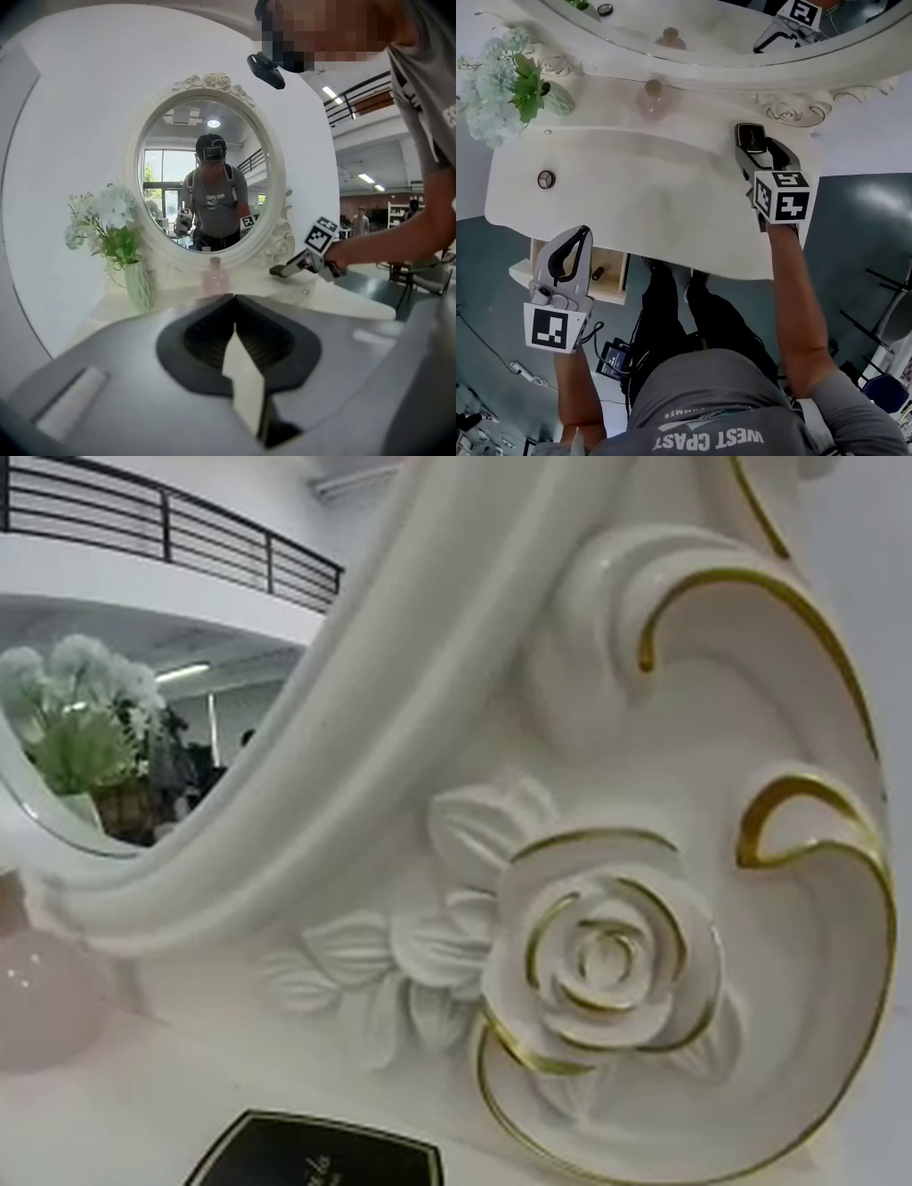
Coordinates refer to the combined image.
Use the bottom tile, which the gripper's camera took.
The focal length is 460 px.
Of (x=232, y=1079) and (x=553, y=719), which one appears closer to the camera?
(x=553, y=719)

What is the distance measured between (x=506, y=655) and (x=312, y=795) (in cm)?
6.9

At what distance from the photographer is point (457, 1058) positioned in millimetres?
153

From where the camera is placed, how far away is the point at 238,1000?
18.7 centimetres

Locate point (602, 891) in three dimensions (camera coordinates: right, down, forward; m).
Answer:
(0.039, 0.017, 0.127)

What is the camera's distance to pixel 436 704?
0.441ft

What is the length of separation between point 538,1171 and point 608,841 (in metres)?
0.11

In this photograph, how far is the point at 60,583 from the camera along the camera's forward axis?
2761 mm

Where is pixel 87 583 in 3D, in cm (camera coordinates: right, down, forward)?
(-264.1, -211.6, 296.7)

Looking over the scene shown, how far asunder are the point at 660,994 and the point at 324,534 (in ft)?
17.21

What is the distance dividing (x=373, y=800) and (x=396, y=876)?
0.096 feet

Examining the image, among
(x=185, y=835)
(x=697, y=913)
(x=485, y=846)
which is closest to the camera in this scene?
(x=697, y=913)

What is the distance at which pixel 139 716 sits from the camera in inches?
18.01

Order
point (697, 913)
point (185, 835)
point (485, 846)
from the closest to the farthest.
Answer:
point (697, 913), point (485, 846), point (185, 835)

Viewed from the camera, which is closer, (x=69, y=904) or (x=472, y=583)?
(x=472, y=583)

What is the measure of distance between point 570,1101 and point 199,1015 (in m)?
0.18

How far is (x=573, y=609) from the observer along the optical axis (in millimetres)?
126

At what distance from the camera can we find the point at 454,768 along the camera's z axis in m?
0.14

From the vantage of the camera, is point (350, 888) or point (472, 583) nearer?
point (472, 583)

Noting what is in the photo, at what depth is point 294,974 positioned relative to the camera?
17.4 centimetres

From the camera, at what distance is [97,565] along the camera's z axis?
3058 mm

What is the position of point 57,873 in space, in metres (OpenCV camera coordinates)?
(-0.218, 0.016, 0.199)

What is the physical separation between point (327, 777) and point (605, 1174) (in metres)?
0.16
